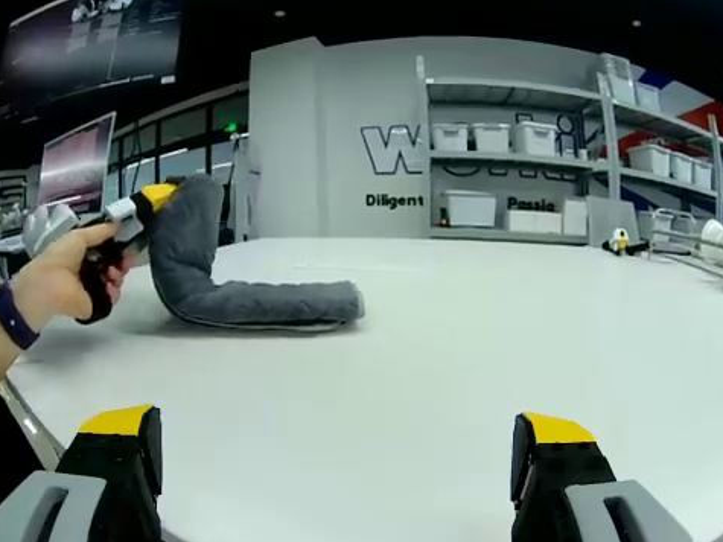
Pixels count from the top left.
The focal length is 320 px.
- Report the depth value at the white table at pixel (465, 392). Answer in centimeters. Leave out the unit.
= 21.9
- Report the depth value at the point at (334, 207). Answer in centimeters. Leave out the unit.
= 300.6
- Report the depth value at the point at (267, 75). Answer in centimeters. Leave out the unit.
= 260.5
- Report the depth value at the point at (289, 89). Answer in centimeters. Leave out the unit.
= 260.4
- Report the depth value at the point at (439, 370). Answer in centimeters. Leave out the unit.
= 25.3
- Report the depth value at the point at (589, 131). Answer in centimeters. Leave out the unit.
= 227.8
